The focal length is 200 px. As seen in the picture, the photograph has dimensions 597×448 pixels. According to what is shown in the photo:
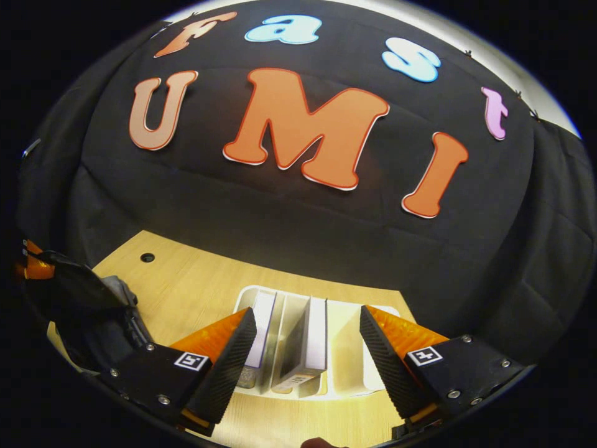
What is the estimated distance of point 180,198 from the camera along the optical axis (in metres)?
0.573

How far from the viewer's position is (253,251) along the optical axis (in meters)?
0.666

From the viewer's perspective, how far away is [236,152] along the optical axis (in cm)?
48.4

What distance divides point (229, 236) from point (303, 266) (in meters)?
0.281

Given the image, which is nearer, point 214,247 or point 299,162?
point 299,162

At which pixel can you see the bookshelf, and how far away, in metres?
(346, 323), 0.388 metres

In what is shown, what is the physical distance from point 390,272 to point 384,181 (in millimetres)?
400

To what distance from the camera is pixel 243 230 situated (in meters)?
0.624

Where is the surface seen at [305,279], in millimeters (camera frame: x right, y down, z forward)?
(23, 225, 695)

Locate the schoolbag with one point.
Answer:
(88, 305)

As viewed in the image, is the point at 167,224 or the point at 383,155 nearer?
the point at 383,155

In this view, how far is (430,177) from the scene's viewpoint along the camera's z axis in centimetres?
48.0

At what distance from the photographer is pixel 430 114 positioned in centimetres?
38.7

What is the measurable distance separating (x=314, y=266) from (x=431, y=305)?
2.333 feet

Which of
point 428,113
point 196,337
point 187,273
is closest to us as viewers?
point 196,337

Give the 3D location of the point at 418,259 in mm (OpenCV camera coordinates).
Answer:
(445, 145, 637)

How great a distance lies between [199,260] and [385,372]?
69.9 cm

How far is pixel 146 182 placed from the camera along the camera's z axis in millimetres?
543

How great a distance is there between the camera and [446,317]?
827 millimetres
